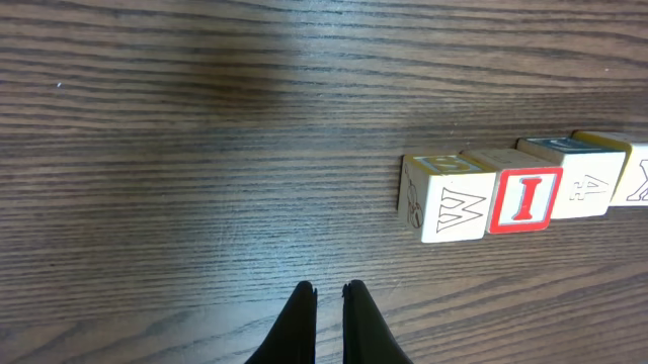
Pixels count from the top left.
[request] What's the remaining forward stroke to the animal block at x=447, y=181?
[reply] 45 millimeters from the fingertips.
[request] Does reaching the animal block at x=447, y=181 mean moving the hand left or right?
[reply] Confirmed: right.
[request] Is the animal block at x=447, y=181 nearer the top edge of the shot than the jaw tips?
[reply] Yes.
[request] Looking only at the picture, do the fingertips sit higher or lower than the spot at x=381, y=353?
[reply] The fingertips are higher in the picture.
